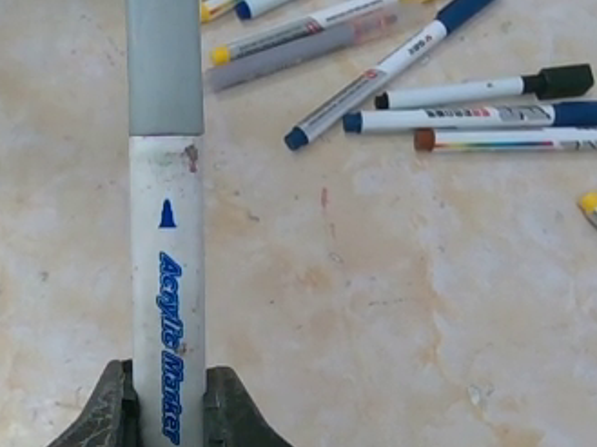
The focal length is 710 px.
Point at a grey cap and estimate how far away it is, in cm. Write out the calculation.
Pixel: (162, 2)
Opposite edges: (127, 44), (197, 42)
Size in pixels = sqrt((197 - 127)^2 + (44 - 42)^2) = 70 px
True size ≈ 1.2 cm
Distance from the camera = focal length * true size / size in pixels = 710 * 1.2 / 70 = 12.2 cm
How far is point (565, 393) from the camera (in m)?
0.313
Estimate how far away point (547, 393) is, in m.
0.313
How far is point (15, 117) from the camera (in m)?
0.354
